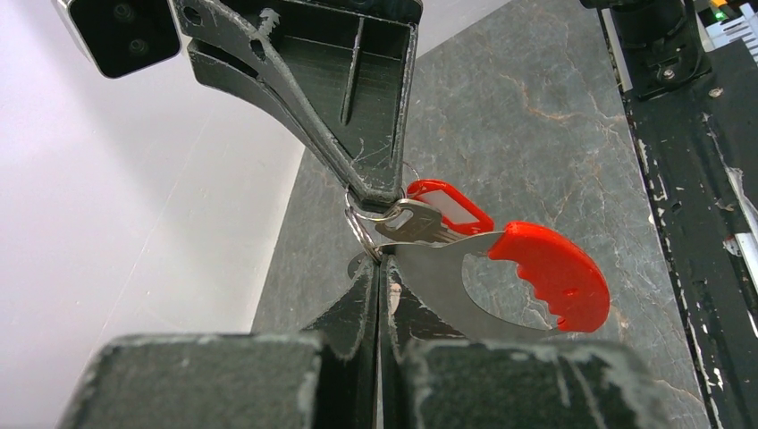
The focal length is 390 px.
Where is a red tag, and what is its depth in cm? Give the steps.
Position in the image: (467, 219)
Endpoints: (443, 218), (462, 193)
Size in the image = sqrt((462 - 443)^2 + (218 - 193)^2) = 31 px
Physical size ≈ 1.2 cm
Depth = focal length * physical size / size in the image = 390 * 1.2 / 31 = 15.1 cm
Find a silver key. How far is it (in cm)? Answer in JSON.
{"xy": [425, 228], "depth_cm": 14.8}
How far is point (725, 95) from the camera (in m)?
0.38
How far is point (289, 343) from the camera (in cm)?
3.4
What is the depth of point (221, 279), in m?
0.79
